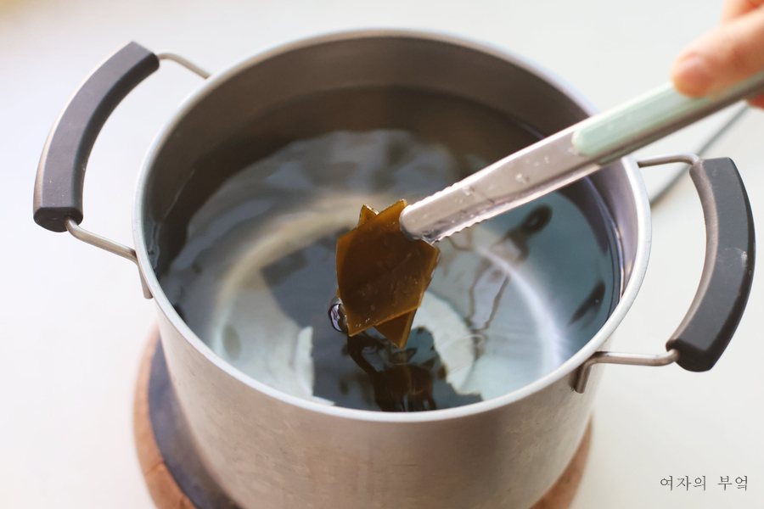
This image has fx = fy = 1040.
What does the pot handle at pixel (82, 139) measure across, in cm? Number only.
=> 1.8
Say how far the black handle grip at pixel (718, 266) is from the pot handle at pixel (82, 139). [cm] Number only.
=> 26.0
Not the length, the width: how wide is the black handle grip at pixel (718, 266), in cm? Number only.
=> 1.8
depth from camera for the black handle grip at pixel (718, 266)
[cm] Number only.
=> 39.4
